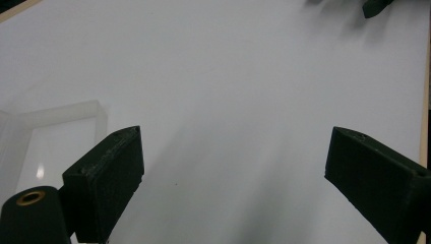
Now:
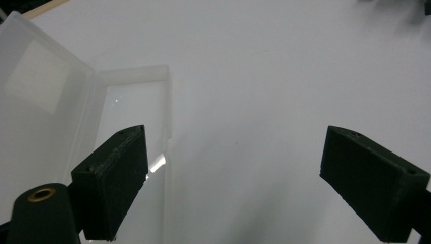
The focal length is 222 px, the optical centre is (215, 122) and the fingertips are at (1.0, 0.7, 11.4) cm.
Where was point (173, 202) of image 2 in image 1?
out of view
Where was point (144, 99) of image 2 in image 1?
[75, 138]
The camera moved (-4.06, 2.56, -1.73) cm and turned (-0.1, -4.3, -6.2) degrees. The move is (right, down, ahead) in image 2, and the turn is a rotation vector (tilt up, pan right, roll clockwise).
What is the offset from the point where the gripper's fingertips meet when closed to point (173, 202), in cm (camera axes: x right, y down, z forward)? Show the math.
Match in image 1: out of view, so can't triangulate
Depth by eye ~ 16.8 cm
Right of the camera = (x - centre x) * depth / focal length = (173 - 215) * 16.8 / 222 = -3.2 cm
Down from the camera = (y - centre y) * depth / focal length = (202 - 122) * 16.8 / 222 = 6.1 cm
Offset = (right, down, depth) - fingertips = (-3.2, 6.1, 16.8) - (1.0, 0.7, 11.4) = (-4.2, 5.4, 5.4) cm
Between the fingers? no
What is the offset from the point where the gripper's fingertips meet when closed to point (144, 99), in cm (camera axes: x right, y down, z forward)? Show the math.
Match in image 1: (75, 138)
Lens distortion: small
Corrected for the turn = (75, 138) rotated by (0.1, 4.3, 6.2) degrees = (96, 123)
Shift in x = 96 - 144 = -48 px
Pixels from centre = 96 - 215 = -119 px
Depth = (focal length * move right - pixels from centre * move ahead) / shift = (222 * (-4.06) - (-119) * (-1.73)) / (-48) = (-901.32 - 205.87) / (-48) = -1107.19 / (-48) = 23.1 cm
Right of the camera = (x - centre x) * depth / focal length = (144 - 215) * 23.1 / 222 = -7.4 cm
Down from the camera = (y - centre y) * depth / focal length = (99 - 122) * 23.1 / 222 = -2.4 cm
Offset = (right, down, depth) - fingertips = (-7.4, -2.4, 23.1) - (1.0, 0.7, 11.4) = (-8.4, -3.1, 11.7) cm
Between the fingers? no
